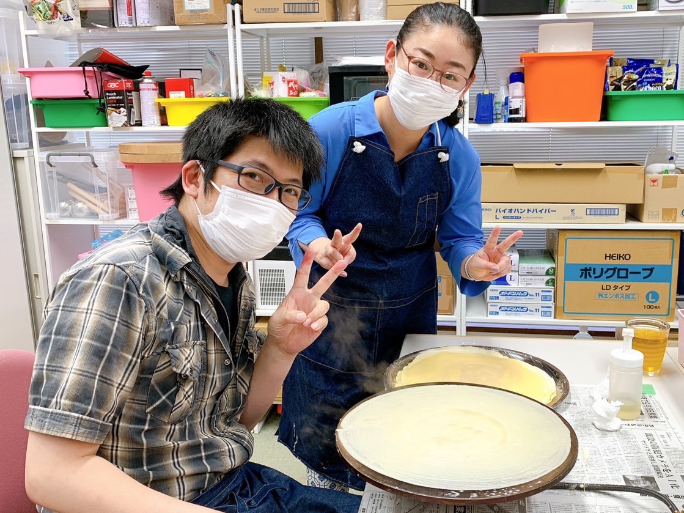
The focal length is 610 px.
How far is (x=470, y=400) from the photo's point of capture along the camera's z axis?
3.72 feet

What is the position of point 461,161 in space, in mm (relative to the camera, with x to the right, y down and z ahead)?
(355, -281, 1782)

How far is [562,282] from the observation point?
8.99ft

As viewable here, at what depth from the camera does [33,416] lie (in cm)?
91

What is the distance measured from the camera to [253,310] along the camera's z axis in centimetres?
137

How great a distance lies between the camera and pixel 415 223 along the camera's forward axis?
1.72 metres

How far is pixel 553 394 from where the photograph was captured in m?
1.24

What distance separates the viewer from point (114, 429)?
1031 millimetres

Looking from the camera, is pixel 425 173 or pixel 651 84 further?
pixel 651 84

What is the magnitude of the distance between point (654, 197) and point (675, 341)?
3.47ft

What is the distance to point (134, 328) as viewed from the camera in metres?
0.99

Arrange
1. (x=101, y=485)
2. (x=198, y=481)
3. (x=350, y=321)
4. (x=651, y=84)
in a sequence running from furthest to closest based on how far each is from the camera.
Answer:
(x=651, y=84) > (x=350, y=321) > (x=198, y=481) > (x=101, y=485)

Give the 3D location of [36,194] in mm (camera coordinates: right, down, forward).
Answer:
(-1588, -323, 3276)

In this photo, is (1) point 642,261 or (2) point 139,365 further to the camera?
(1) point 642,261

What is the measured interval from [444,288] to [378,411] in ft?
6.02

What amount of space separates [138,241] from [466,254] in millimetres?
992

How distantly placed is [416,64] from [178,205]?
759mm

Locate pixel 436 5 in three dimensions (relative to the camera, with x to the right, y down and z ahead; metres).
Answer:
(0.25, -0.65, 1.56)

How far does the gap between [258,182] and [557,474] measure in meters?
0.71

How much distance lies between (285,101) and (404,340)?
152 centimetres

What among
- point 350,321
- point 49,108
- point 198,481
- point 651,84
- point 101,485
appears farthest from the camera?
point 49,108

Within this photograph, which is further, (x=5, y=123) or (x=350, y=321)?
(x=5, y=123)

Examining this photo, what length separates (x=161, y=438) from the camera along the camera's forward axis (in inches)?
42.6
